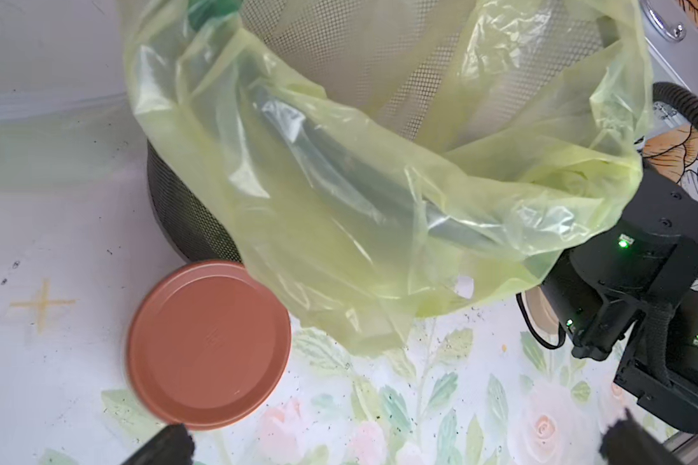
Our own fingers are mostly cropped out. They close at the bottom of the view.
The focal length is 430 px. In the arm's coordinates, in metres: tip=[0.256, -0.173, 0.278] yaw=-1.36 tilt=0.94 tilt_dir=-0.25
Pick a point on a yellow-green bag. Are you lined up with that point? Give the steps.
Yellow-green bag: pixel (382, 51)
Going straight down, the gripper lands at: (245, 404)
Offset right in the picture ≈ 0.076 m
Offset up in the picture ≈ 0.237 m
Picture right, in the arm's axes = (cos(yaw), sin(yaw)) = (cos(-1.36), sin(-1.36)) = (0.209, -0.978)
Picture up, in the arm's axes = (-sin(yaw), cos(yaw)) = (0.978, 0.209)
Move = offset right × picture right + offset up × picture up = 0.076 × (0.209, -0.978) + 0.237 × (0.978, 0.209) = (0.248, -0.025) m
Goal = tip + move = (0.256, -0.173) + (0.248, -0.025) = (0.504, -0.198) m
Distance to move = √(0.248² + (-0.025)²) = 0.249 m
Lined up (within 0.02 m)? 0.249 ≥ 0.02, so no
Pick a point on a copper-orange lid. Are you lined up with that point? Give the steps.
Copper-orange lid: pixel (209, 342)
Going straight down, the gripper lands at: (245, 404)
Offset right in the picture ≈ -0.022 m
Offset up in the picture ≈ 0.028 m
Picture right, in the arm's axes = (cos(yaw), sin(yaw)) = (cos(-1.36), sin(-1.36)) = (0.209, -0.978)
Picture up, in the arm's axes = (-sin(yaw), cos(yaw)) = (0.978, 0.209)
Move = offset right × picture right + offset up × picture up = -0.022 × (0.209, -0.978) + 0.028 × (0.978, 0.209) = (0.023, 0.027) m
Goal = tip + move = (0.256, -0.173) + (0.023, 0.027) = (0.279, -0.146) m
Distance to move = √(0.023² + 0.027²) = 0.035 m
Lined up (within 0.02 m)? 0.035 ≥ 0.02, so no
